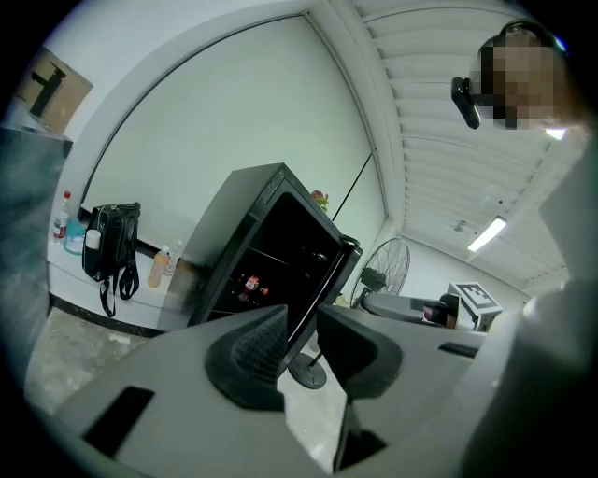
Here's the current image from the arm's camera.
The front-to-back separation from the surface at column 323, row 161 back to the surface at column 367, row 156 is 47.3cm.
Between the surface at column 334, row 115 and the surface at column 247, row 209, the one more in the foreground is the surface at column 247, row 209.
The distance from the surface at column 198, row 139 to the surface at column 217, row 160 is 14.8cm.
